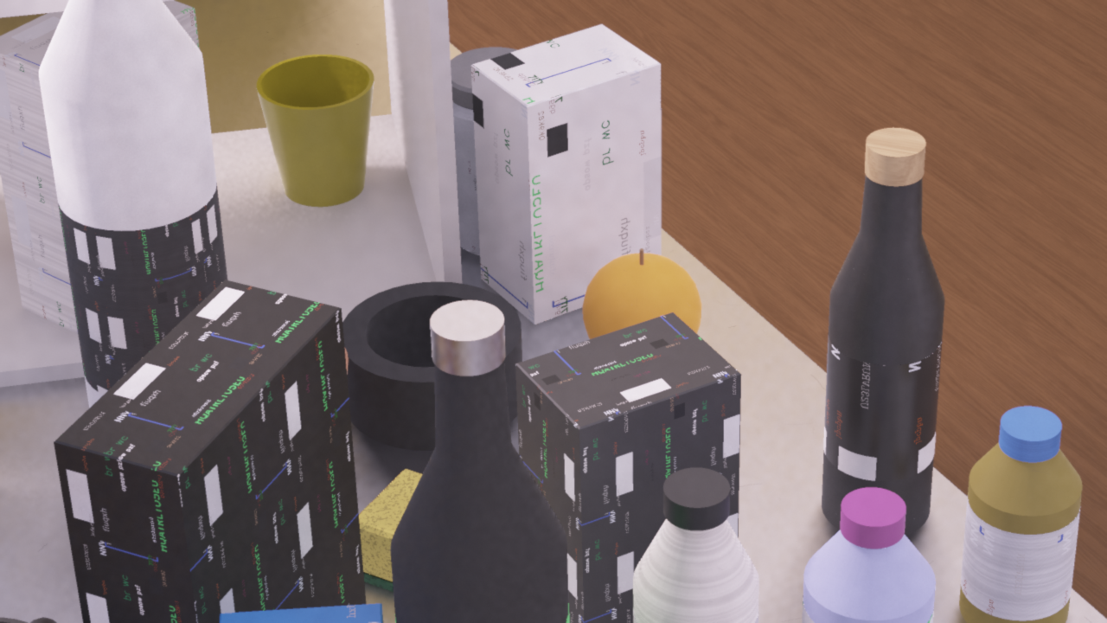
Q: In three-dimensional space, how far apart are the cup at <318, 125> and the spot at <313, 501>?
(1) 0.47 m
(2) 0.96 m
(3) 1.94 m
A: 1
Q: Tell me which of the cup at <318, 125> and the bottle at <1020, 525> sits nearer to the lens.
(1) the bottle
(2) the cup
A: 1
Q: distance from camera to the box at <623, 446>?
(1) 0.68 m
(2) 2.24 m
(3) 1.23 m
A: 3
